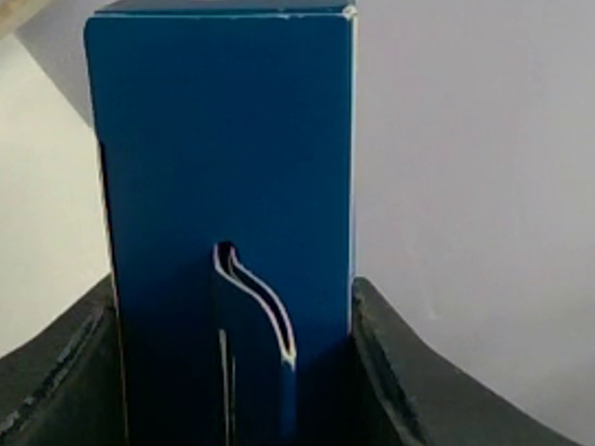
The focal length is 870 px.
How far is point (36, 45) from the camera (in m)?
0.632
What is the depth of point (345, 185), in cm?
10.8
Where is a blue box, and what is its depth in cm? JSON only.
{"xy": [222, 64], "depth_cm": 10.4}
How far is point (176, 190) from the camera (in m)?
0.110
